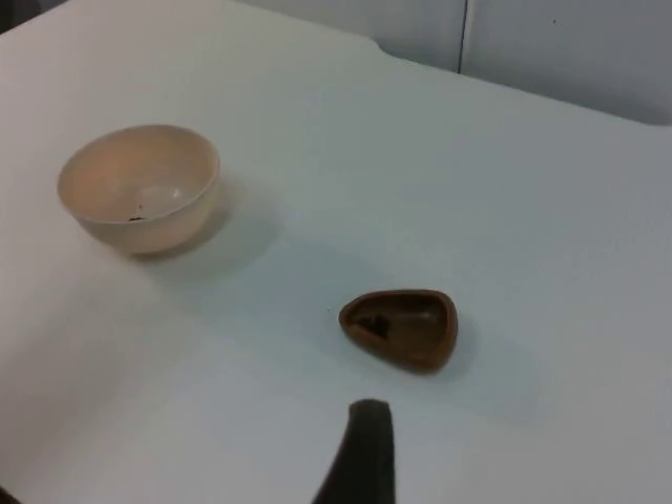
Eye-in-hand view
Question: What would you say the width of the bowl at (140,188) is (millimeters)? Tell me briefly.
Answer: The real-world width of the bowl at (140,188) is close to 140 millimeters.

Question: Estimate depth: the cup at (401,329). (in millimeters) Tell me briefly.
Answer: From where the picture was taken, the cup at (401,329) is about 523 millimeters away.

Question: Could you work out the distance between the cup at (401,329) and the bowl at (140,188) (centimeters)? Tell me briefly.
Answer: As the crow flies, the cup at (401,329) to the bowl at (140,188) is 31.4 centimeters.

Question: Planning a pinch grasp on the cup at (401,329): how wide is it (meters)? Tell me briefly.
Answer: For the cup at (401,329), the width is 0.089 meters.

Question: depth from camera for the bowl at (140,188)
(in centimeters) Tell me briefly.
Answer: From where the picture was taken, the bowl at (140,188) is about 65.5 centimeters away.

